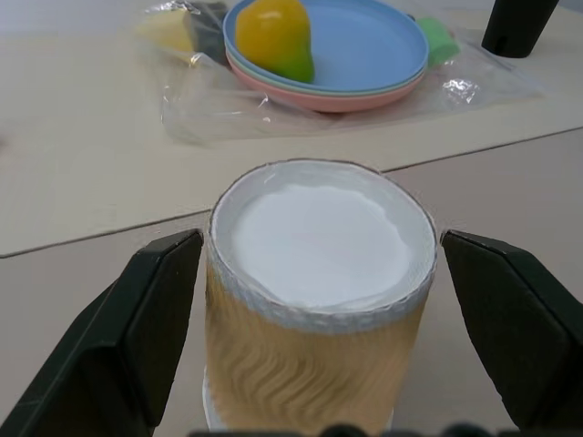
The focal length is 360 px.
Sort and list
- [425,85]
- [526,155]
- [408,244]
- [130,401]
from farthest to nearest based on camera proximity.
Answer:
[425,85] → [526,155] → [408,244] → [130,401]

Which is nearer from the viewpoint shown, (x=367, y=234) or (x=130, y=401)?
(x=130, y=401)

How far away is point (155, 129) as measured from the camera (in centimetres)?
28.6

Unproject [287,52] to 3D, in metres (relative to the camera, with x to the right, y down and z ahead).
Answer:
(-0.004, -0.139, 0.297)

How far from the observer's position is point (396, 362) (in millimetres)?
85

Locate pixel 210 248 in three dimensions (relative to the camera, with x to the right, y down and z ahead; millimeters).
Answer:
(-18, 6, 79)

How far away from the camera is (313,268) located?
8.0cm

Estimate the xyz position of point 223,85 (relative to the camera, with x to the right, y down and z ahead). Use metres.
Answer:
(-0.063, -0.124, 0.328)

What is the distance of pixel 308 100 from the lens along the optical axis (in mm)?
296

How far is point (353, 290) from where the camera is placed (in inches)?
2.98

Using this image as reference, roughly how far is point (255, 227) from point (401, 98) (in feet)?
0.99

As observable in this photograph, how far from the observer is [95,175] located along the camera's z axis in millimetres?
239

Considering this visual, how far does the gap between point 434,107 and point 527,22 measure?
0.759 ft

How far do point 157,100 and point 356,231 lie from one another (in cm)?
29.1

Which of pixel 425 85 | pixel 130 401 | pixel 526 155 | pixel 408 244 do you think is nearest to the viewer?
pixel 130 401

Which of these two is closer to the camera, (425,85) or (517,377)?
(517,377)

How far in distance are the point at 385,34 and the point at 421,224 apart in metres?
0.36

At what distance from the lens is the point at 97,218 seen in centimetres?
20.7

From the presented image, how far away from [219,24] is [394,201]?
13.52 inches

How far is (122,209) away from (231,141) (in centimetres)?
10.1

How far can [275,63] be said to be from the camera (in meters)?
0.30

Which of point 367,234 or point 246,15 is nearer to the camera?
point 367,234

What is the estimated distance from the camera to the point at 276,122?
11.63 inches
